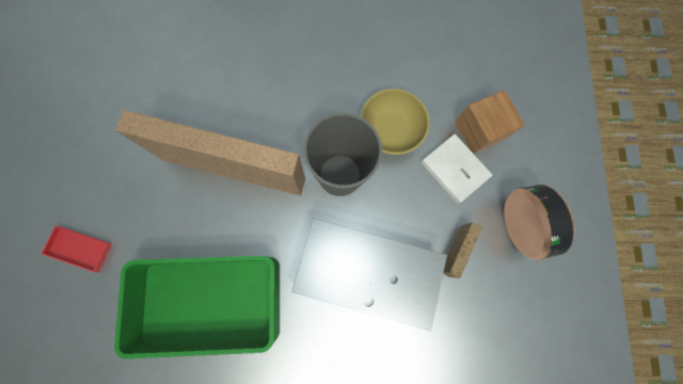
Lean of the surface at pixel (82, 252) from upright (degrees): 90
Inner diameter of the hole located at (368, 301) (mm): 12
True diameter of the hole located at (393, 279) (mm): 10
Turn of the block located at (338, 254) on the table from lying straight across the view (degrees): 15
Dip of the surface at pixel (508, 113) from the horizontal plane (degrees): 0
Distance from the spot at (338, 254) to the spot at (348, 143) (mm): 133
